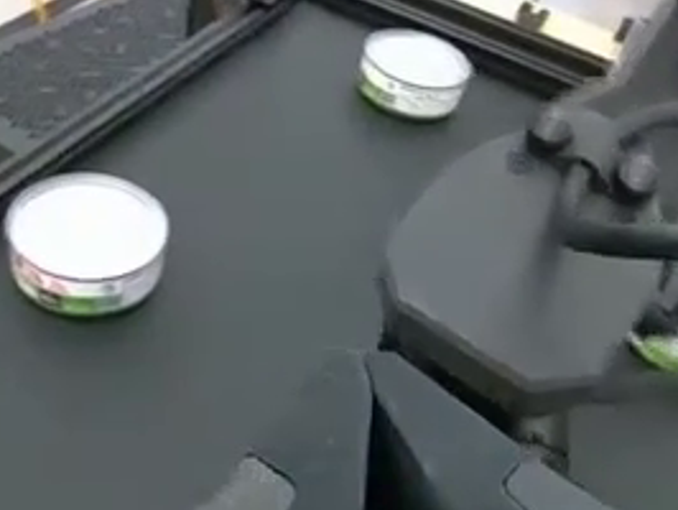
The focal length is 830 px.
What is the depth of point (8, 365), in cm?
42.4
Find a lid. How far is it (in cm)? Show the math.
Location: (85, 225)
Edges: (6, 226), (166, 226)
Apparent span = 166 - 6 = 160 px
True span ≈ 8.7 cm
Distance = focal length · true span / apparent span = 830 · 8.7 / 160 = 45.1 cm
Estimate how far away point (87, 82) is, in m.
1.11
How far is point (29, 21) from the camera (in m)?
2.30
